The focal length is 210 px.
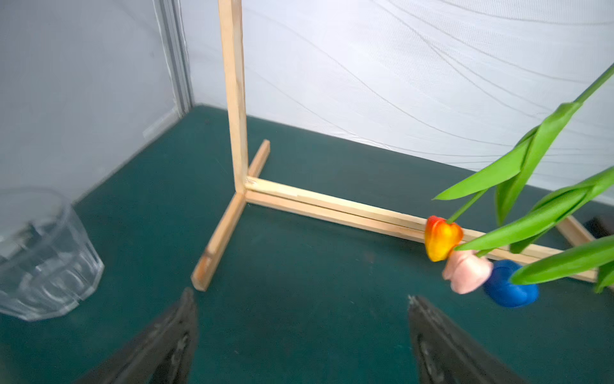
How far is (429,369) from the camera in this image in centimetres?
8.1

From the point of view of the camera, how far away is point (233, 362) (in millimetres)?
199

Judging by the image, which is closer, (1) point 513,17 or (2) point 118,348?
(2) point 118,348

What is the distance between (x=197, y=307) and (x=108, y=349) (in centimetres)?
7.4

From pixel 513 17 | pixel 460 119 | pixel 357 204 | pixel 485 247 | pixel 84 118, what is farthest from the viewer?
pixel 460 119

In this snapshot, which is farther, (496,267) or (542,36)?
(542,36)

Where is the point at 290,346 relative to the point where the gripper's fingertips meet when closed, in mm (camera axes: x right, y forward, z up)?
(-14, 119, -100)

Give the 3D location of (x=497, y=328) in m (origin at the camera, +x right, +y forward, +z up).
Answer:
(0.232, 0.256, -0.159)

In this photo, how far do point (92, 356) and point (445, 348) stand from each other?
275 mm

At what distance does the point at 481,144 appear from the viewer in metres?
0.50

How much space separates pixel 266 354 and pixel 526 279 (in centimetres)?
23.5

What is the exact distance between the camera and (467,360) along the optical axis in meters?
0.06

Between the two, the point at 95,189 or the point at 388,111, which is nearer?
the point at 95,189

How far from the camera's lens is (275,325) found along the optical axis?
22.4cm

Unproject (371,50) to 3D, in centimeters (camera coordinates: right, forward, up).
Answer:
(13.3, 42.6, 25.2)

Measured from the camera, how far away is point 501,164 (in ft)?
0.60

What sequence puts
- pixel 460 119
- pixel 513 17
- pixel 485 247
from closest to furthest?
pixel 485 247 < pixel 513 17 < pixel 460 119

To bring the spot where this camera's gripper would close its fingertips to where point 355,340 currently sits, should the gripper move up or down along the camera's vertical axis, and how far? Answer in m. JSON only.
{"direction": "down", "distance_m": 0.101}

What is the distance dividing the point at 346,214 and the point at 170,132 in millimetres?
381

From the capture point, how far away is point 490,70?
41.3cm

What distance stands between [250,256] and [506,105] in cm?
56.9

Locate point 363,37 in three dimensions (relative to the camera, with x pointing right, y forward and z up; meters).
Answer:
(0.115, 0.414, 0.268)

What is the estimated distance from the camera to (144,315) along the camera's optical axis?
214 mm

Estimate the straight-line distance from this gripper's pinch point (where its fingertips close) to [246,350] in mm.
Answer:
158

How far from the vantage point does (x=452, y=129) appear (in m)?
0.49

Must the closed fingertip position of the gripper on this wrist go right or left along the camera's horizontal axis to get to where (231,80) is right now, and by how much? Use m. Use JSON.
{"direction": "left", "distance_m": 0.062}

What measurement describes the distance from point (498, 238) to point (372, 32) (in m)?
0.39
